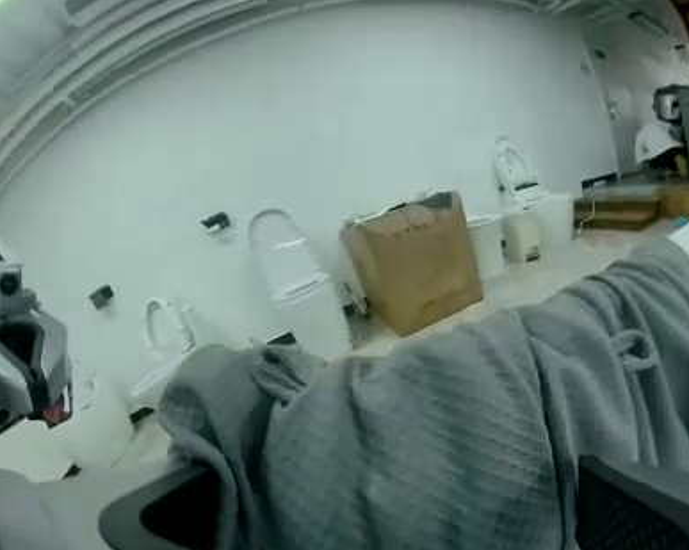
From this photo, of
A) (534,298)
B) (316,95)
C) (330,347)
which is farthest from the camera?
(316,95)

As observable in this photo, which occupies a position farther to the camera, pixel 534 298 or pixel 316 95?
pixel 316 95

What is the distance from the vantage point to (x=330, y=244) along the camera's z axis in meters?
2.065

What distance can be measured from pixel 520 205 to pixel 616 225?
89.5 centimetres

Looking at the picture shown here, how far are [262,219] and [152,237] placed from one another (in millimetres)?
888

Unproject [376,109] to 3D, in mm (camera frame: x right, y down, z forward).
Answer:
(205, -1286, 1999)

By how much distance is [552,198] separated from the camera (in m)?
1.701

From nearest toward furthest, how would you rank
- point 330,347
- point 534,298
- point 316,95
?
point 534,298 < point 330,347 < point 316,95

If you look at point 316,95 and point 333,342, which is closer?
point 333,342

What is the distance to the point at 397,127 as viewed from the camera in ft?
6.670

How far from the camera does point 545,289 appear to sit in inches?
47.94

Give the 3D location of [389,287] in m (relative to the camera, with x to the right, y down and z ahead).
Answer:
(0.225, 0.060, 1.368)

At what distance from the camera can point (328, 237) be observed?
6.753ft

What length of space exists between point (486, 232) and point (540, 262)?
1.491 ft

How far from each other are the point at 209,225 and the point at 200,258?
261 millimetres

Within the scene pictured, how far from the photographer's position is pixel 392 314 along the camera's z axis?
56.12 inches

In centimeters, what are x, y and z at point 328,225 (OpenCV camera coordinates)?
(-12.1, -36.9, 205.2)

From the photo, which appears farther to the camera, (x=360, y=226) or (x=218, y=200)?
(x=218, y=200)

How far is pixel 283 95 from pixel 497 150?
5.826ft

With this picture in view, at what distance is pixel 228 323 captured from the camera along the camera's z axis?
6.628 ft

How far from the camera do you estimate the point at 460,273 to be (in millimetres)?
1377

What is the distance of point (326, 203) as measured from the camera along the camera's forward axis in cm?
203.4

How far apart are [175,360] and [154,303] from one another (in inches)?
15.43
